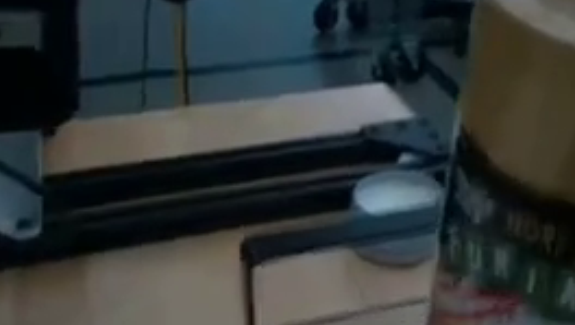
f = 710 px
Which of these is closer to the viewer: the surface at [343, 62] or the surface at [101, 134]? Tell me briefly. It's the surface at [101, 134].
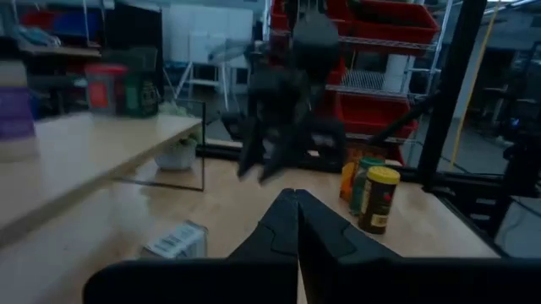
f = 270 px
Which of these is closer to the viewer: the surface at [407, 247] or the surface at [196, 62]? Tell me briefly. It's the surface at [407, 247].
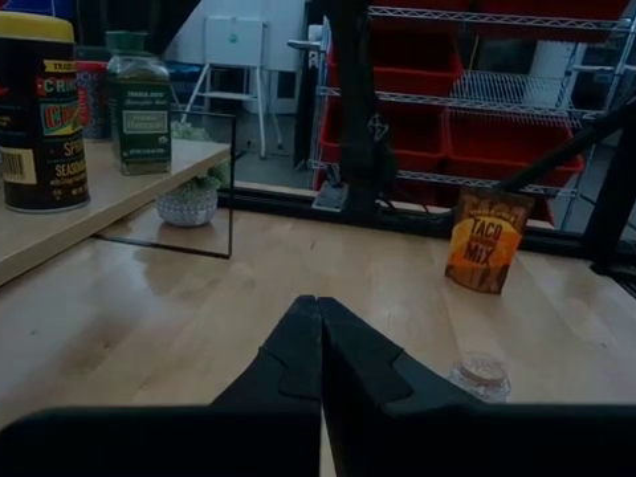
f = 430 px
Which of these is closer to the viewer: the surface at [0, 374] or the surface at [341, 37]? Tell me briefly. It's the surface at [0, 374].
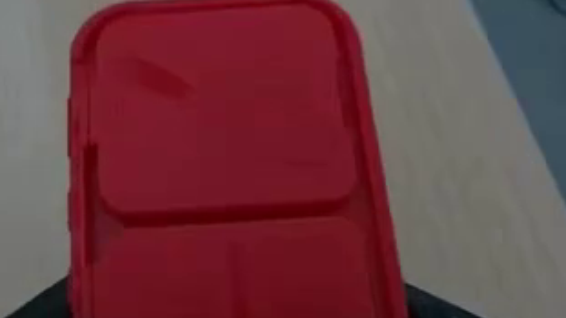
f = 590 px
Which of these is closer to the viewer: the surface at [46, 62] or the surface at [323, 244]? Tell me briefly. It's the surface at [323, 244].
